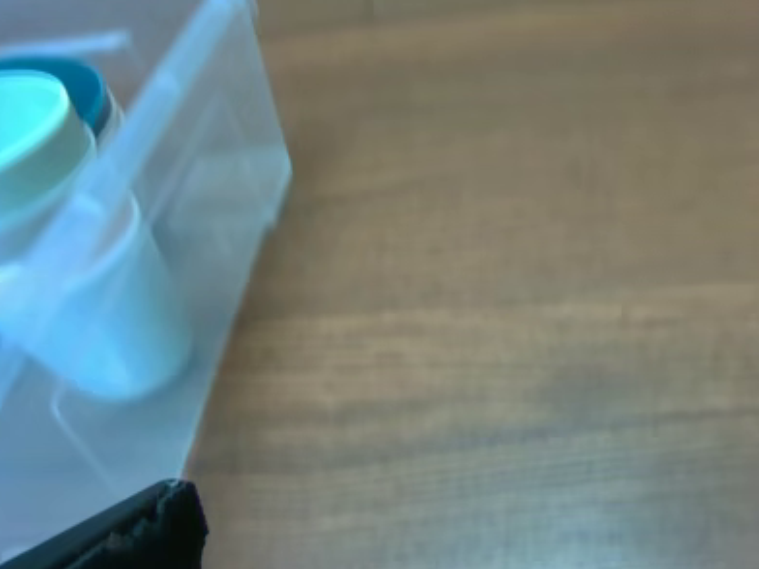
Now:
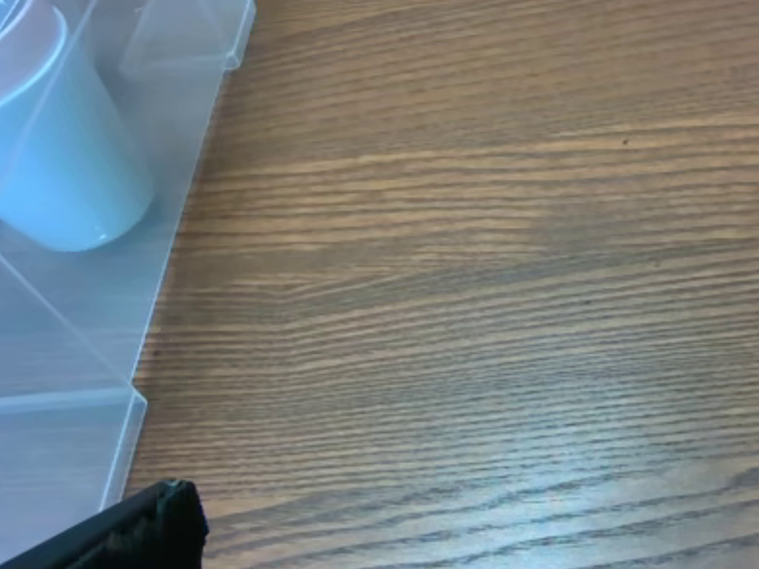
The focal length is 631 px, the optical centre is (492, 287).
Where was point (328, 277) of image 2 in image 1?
[349, 433]
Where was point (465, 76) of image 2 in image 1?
[480, 241]
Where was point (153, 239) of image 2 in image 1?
[189, 388]
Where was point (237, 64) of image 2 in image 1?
[273, 226]
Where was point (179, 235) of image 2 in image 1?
[212, 386]
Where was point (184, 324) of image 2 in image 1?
[214, 473]
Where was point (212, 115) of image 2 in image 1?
[249, 271]
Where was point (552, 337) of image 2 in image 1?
[558, 501]
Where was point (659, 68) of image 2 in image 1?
[655, 240]
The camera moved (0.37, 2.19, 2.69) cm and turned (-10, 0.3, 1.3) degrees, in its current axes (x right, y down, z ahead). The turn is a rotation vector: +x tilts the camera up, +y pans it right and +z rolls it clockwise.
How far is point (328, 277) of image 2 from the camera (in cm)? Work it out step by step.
In image 1: (349, 433)
Lens distortion: small
With the camera's turn undone = (349, 433) rotated by (10, -0.3, -1.3) degrees = (351, 324)
Disparity in y = 324 − 277 = 47 px
Pixels from centre = 324 − 287 = 37 px
Depth = (focal length × move down − pixels from centre × move ahead) ÷ disparity = (631 × 2.19 − 37 × 2.69) ÷ 47 = (1381.89 − 99.53) ÷ 47 = 1282.36 ÷ 47 = 27.3 cm
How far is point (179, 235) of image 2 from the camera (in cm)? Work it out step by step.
In image 1: (212, 386)
Lens distortion: small
With the camera's turn undone = (212, 386) rotated by (10, -0.3, -1.3) degrees = (213, 281)
Disparity in y = 281 − 235 = 46 px
Pixels from centre = 281 − 287 = -6 px
Depth = (focal length × move down − pixels from centre × move ahead) ÷ disparity = (631 × 2.19 − (-6) × 2.69) ÷ 46 = (1381.89 − (-16.14)) ÷ 46 = 1398.03 ÷ 46 = 30.4 cm
